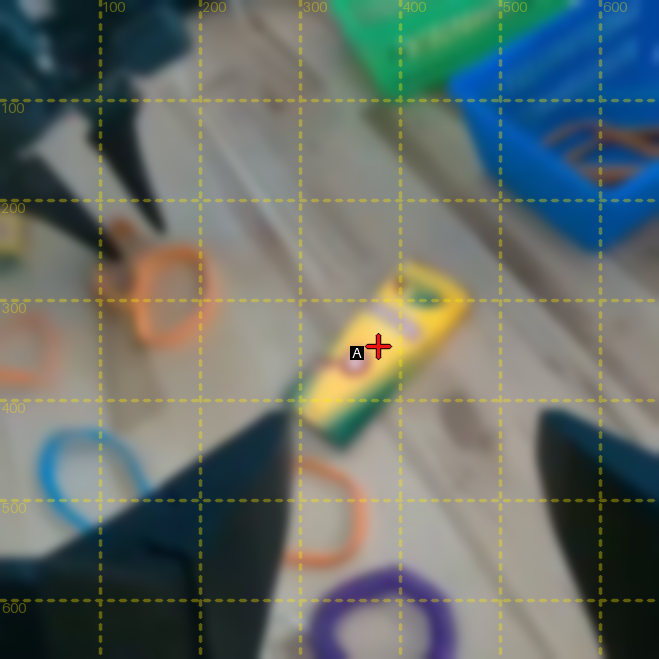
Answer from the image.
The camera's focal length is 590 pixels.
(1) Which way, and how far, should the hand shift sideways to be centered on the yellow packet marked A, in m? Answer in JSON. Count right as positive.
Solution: {"right_m": -0.007}
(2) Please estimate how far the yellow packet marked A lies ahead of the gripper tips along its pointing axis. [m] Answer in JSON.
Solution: {"estimate_m": 0.162}
